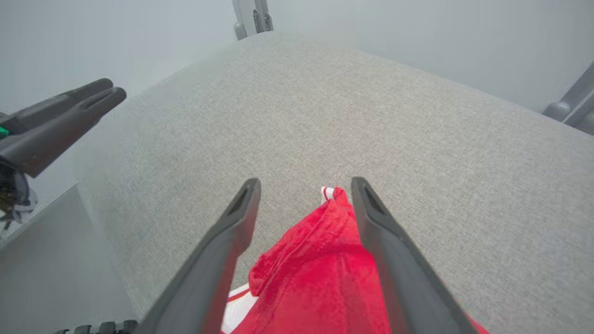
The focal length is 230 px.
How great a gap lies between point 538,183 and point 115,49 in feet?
2.964

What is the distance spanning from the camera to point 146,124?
0.350 metres

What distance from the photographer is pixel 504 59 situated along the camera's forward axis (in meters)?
0.494

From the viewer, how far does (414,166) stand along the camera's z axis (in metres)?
0.239

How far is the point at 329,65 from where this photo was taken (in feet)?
1.259

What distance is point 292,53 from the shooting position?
0.427m

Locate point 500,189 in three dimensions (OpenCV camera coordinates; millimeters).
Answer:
(196, 23, 213)

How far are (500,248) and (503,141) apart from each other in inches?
5.32

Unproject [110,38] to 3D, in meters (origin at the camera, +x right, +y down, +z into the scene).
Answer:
(-0.499, -0.340, 0.593)

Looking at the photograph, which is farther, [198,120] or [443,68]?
[443,68]

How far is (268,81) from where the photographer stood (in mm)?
371

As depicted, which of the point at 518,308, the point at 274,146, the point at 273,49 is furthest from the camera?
the point at 273,49

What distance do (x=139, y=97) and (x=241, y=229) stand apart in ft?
1.443

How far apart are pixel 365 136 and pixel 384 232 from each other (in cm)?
21.1

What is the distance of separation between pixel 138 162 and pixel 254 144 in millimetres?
165

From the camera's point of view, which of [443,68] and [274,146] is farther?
[443,68]

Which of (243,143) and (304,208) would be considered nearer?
(304,208)

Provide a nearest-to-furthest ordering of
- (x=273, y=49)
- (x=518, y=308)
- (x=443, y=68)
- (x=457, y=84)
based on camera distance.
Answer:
(x=518, y=308) < (x=457, y=84) < (x=273, y=49) < (x=443, y=68)

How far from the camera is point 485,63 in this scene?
526 millimetres

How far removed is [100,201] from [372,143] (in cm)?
35.3

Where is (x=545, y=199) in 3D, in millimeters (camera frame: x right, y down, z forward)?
(232, 32, 202)

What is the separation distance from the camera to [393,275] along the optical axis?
6.5cm

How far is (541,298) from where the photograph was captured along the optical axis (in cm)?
15.7
